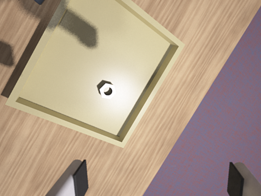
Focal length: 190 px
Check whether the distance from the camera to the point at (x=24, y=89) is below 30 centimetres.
yes

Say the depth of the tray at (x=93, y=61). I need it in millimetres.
about 247 millimetres

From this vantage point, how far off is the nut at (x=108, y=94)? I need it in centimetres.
about 25.9 centimetres

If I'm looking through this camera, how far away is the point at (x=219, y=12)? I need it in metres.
about 0.283 metres

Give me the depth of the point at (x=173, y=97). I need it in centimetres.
about 30.3 centimetres

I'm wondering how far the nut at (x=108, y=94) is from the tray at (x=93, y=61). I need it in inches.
about 1.9 inches

